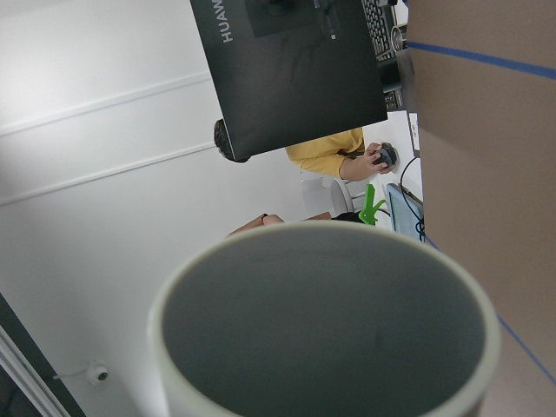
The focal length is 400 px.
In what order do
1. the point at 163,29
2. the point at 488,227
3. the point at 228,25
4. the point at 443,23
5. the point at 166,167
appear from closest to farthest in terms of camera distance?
1. the point at 443,23
2. the point at 488,227
3. the point at 228,25
4. the point at 163,29
5. the point at 166,167

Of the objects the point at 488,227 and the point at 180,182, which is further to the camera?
the point at 180,182

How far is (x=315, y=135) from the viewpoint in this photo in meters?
0.783

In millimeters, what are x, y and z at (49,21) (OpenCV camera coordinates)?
(-1304, -1055, 2268)

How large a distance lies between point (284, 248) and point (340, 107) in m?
0.687

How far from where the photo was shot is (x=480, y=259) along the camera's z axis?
65.5 centimetres

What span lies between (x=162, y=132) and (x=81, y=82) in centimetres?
54.1

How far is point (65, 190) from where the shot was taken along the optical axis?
8.647ft

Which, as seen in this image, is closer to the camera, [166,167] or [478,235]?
[478,235]

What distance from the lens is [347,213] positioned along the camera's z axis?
2.187 metres

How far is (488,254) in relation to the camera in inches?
24.73

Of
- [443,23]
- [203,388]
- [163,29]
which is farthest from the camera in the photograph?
[163,29]

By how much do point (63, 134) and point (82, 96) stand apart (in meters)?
0.269

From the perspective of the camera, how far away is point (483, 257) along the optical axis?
0.646 m

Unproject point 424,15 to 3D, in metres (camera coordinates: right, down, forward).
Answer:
(0.222, -0.293, 0.612)

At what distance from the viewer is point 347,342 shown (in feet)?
0.478

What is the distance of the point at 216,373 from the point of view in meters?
0.135

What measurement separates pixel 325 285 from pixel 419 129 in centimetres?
67.6

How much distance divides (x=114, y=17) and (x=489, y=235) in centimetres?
240.4

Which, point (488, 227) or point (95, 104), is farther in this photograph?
point (95, 104)

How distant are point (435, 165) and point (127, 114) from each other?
222.6 centimetres

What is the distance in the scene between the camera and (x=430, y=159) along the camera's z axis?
0.739 m

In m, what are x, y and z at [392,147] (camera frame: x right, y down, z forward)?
(0.342, -0.182, 1.216)
